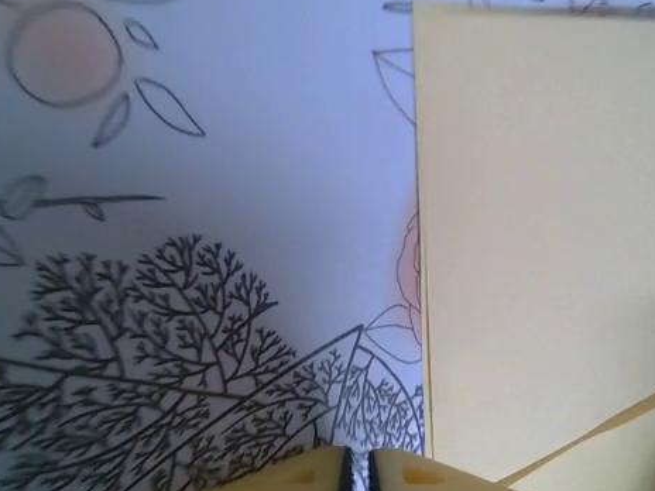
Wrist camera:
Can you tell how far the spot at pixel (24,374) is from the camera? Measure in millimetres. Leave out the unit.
69
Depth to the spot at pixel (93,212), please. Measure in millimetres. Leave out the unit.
71
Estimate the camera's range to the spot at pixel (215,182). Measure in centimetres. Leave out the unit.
7.9
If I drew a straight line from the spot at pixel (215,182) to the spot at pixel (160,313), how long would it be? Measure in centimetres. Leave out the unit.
2.0
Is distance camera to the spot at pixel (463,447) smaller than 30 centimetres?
yes
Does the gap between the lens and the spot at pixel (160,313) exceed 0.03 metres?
yes
